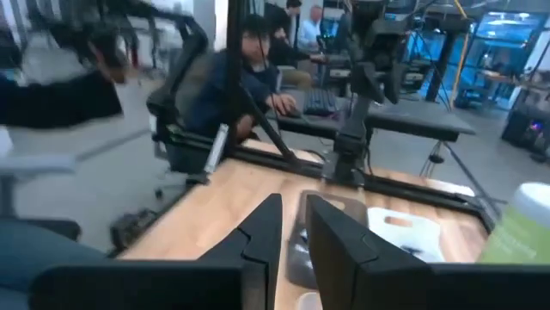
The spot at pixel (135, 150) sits 100.8 in from the camera.
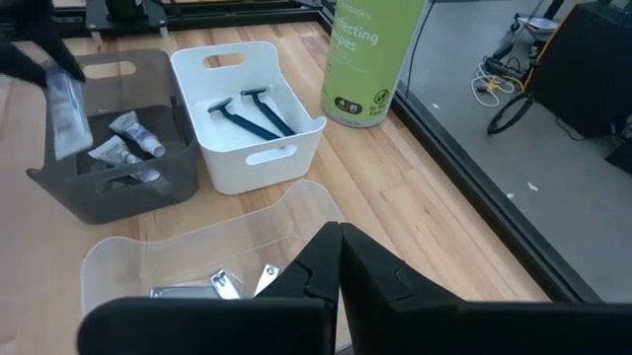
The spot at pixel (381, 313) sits 2.4 in from the camera.
